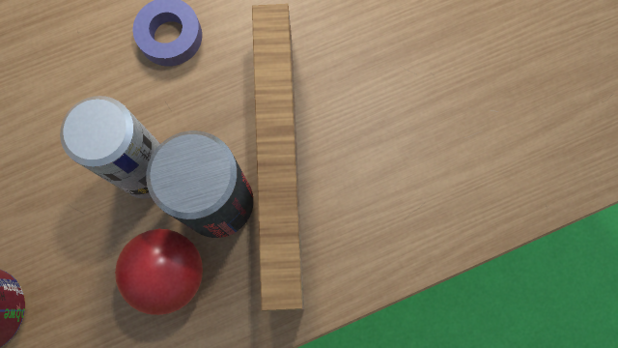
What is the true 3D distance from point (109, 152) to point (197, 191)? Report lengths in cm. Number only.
6.7
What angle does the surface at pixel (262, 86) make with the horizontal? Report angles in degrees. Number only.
0
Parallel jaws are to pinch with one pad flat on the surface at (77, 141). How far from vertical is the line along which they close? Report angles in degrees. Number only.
0
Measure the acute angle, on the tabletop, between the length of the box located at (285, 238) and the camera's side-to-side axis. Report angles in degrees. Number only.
87
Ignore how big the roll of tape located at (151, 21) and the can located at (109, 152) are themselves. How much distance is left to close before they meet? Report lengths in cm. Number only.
7.9
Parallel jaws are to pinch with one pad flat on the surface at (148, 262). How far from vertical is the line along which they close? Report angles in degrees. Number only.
8
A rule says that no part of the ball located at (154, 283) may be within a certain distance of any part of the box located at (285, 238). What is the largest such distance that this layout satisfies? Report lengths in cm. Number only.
5.2
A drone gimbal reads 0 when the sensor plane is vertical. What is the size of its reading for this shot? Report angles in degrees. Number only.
77
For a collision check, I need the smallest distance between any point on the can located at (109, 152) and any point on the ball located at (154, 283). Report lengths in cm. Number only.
3.6
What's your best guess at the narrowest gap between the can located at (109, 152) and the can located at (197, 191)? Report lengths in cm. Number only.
1.4
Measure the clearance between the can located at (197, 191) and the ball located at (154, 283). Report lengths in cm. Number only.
0.8
